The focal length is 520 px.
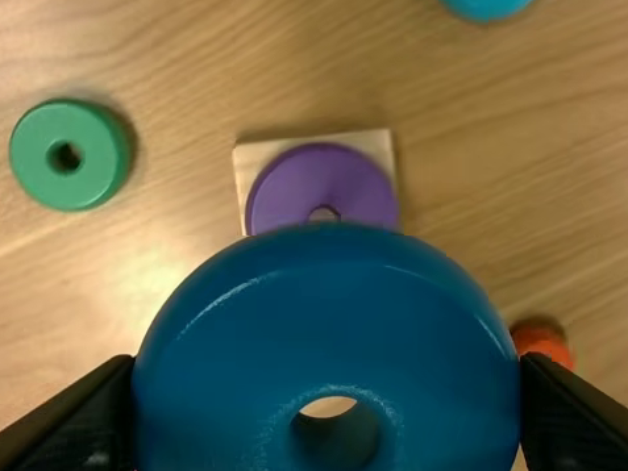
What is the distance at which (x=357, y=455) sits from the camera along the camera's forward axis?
0.304ft

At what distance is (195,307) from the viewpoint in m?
0.079

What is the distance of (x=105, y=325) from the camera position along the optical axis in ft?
0.986

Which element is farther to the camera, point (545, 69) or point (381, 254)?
point (545, 69)

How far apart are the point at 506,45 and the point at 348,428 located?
25.5 centimetres

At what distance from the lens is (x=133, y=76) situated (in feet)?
0.890

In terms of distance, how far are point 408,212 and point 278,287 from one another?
0.231 meters

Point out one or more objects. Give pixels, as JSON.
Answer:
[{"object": "dark blue ring", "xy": [327, 279]}, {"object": "dark green ring", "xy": [44, 154]}]

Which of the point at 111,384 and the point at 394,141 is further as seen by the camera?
the point at 394,141

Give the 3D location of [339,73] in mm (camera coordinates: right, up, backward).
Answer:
(14, 90, -279)

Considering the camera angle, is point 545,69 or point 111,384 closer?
point 111,384

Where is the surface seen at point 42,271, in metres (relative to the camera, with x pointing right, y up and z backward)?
(-0.152, -0.020, -0.291)

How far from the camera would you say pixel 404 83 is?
11.17 inches

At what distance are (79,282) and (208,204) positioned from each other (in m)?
0.086

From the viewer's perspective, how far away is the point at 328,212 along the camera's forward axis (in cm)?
25.6

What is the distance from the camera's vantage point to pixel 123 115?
0.275 m

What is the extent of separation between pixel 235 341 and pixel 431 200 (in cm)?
23.7

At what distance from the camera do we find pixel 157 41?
26.8 centimetres
